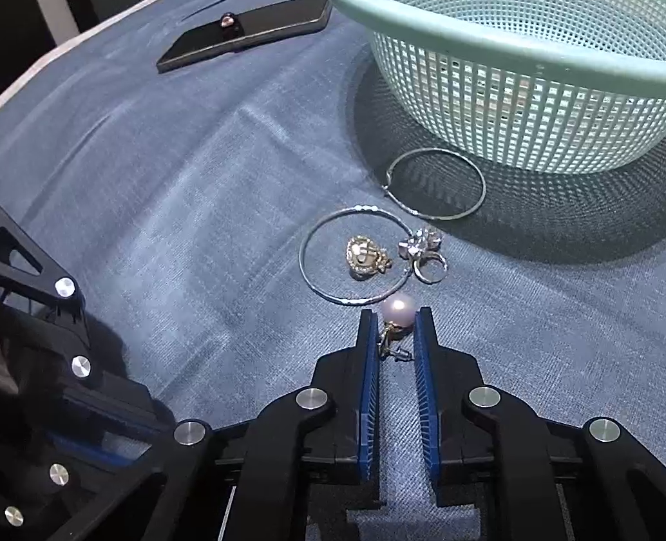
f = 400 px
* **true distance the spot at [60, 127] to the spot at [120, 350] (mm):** 270
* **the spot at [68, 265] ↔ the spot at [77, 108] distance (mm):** 211
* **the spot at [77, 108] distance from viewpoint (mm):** 296
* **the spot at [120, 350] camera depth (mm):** 145
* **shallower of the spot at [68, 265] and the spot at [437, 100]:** spot at [437, 100]
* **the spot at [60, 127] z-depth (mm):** 286
